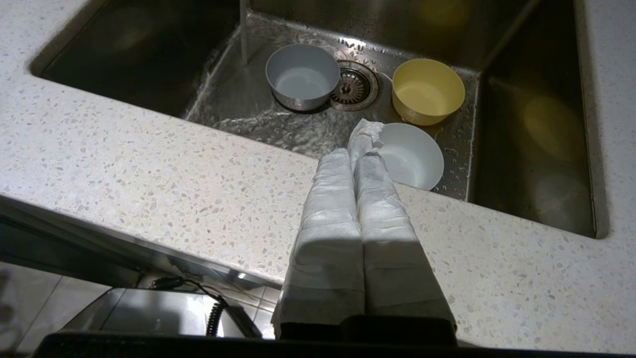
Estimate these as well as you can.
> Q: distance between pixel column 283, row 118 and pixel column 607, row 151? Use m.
0.402 m
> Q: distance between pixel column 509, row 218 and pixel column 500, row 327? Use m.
0.077 m
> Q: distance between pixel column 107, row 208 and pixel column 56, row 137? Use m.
0.079 m
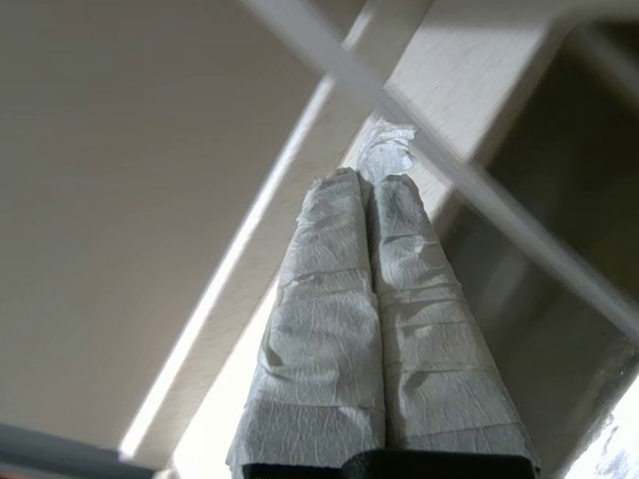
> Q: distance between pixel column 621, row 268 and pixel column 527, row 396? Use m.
0.111 m
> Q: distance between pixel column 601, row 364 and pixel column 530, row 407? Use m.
0.060 m
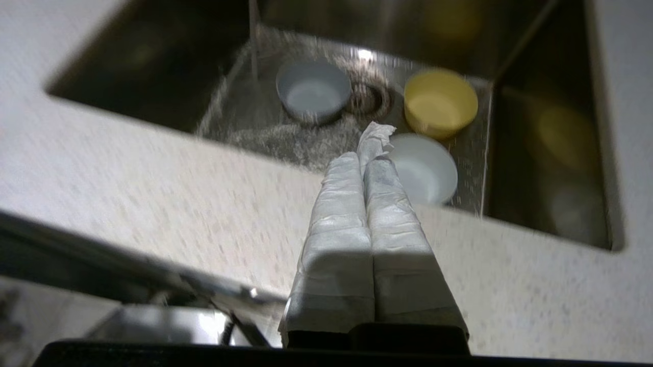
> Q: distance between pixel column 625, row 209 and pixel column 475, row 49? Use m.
0.390 m
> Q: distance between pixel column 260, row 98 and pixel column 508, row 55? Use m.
0.419 m
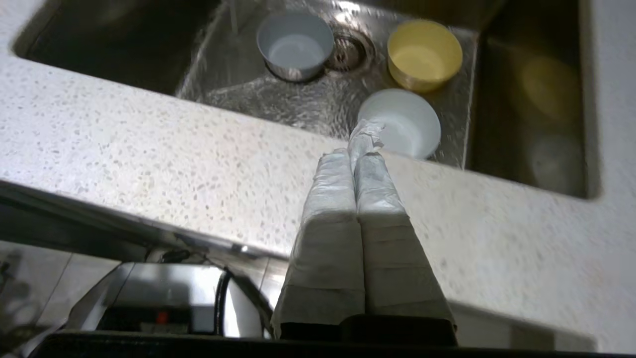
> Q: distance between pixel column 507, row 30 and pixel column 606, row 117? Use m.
0.268 m
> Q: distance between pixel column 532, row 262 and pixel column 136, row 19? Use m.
0.485 m
